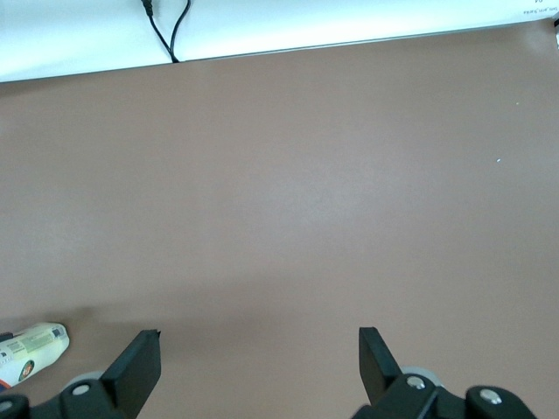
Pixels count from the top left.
Prompt: Distance of pixel 343,115 relative to pixel 387,310, in cm? Answer in a sentence.
Response: It's about 38.1 cm.

Prompt: What is the depth value of pixel 297,405, in cm? Answer in a sentence.
Response: I'd say 61.6 cm.

Prompt: what is distance of pixel 387,310 to the camera
(Unit: cm) Answer in a sentence.
Response: It's about 62.7 cm away.

Prompt: Guess how far pixel 413,393 is from the lens. (Unit: cm) Answer in a sentence.
Response: Pixel 413,393 sits about 9.8 cm away.

Prompt: Could you estimate how far pixel 343,115 is from the camera, in cm? Tell me briefly.
Response: Looks like 65.5 cm.

Prompt: i need the depth for pixel 24,93
(Unit: cm) Answer in a sentence.
Response: Pixel 24,93 sits about 66.4 cm away.

Prompt: Depth to pixel 272,171, please. (Unit: cm) Answer in a sentence.
Response: It's 64.8 cm away.

